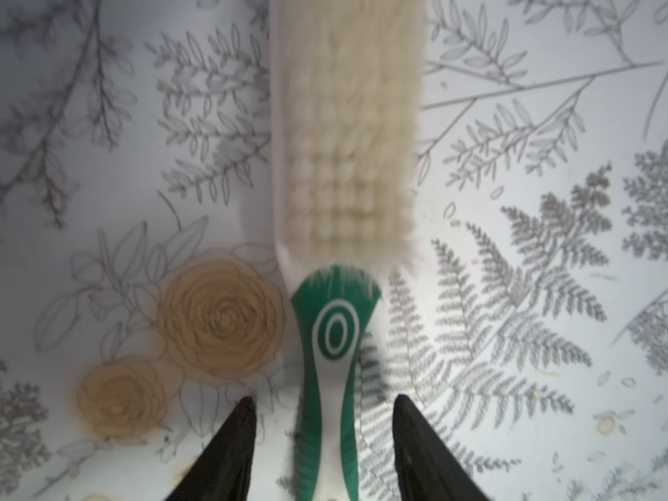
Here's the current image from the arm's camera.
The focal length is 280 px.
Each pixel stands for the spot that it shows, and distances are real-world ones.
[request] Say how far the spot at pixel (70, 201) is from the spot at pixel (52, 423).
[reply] About 6.8 cm.
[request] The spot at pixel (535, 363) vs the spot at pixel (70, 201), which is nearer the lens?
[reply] Closer: the spot at pixel (70, 201)
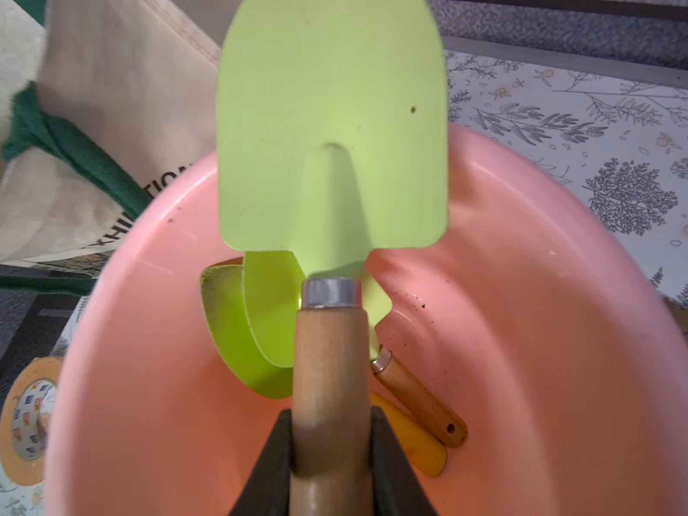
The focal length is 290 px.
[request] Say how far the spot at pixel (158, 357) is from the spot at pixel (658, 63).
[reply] About 47.0 cm.
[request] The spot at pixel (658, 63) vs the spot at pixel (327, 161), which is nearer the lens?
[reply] Closer: the spot at pixel (327, 161)
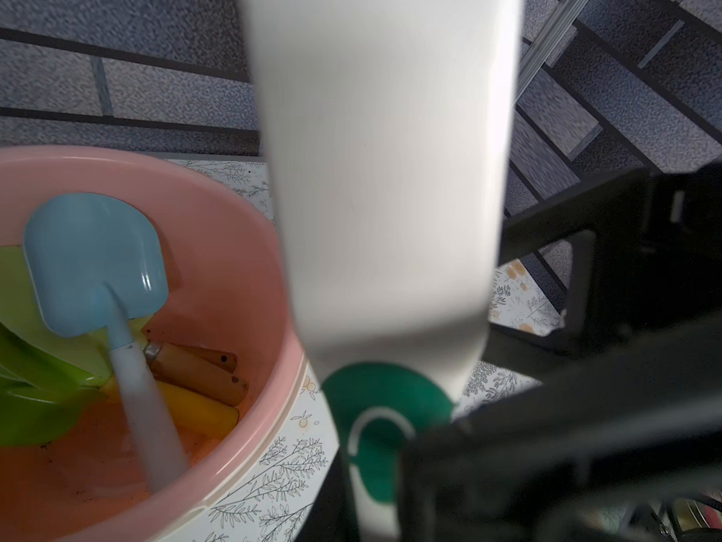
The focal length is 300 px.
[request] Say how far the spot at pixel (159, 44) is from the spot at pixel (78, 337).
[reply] About 35.4 cm.
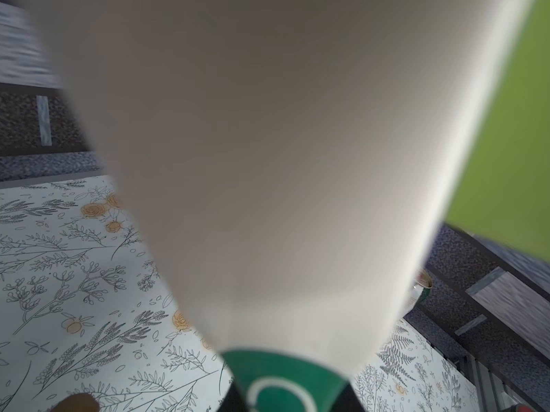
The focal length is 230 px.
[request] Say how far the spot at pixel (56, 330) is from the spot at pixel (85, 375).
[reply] About 5.2 cm.
